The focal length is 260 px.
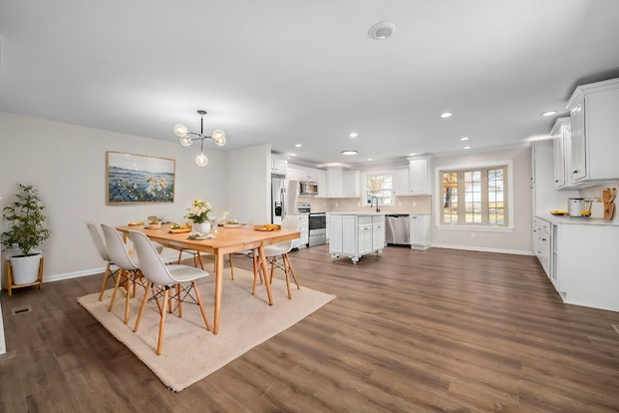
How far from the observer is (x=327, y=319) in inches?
101

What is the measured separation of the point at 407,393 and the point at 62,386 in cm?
212

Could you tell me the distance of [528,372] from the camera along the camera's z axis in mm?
1753

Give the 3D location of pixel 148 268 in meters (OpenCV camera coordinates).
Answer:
(-1.31, 0.50, 2.11)

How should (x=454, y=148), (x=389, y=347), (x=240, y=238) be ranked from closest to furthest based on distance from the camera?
(x=389, y=347)
(x=240, y=238)
(x=454, y=148)

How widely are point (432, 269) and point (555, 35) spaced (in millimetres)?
3455

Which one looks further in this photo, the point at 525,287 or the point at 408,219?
the point at 408,219

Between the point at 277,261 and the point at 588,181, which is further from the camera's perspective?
the point at 277,261

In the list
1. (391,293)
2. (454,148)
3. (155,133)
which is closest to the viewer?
(391,293)

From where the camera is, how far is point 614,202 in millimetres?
3313

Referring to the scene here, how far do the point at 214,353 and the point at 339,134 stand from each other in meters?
3.77

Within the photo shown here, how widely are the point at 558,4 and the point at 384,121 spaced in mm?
2350

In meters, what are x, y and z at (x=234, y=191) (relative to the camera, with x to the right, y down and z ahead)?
(-1.74, -0.36, 6.05)

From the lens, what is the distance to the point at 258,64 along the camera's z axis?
2318 mm

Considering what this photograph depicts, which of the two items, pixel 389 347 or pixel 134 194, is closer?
pixel 389 347

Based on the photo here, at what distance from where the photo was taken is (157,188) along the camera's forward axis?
4948 millimetres

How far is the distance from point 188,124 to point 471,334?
4375mm

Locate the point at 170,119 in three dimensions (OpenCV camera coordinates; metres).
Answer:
(-2.02, -1.27, 3.77)

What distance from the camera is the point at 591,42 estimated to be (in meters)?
2.05

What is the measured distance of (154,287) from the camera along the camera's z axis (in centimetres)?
338

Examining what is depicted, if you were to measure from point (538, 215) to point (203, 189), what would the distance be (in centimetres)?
642

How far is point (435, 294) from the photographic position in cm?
324

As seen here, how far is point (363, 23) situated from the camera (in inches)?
71.0
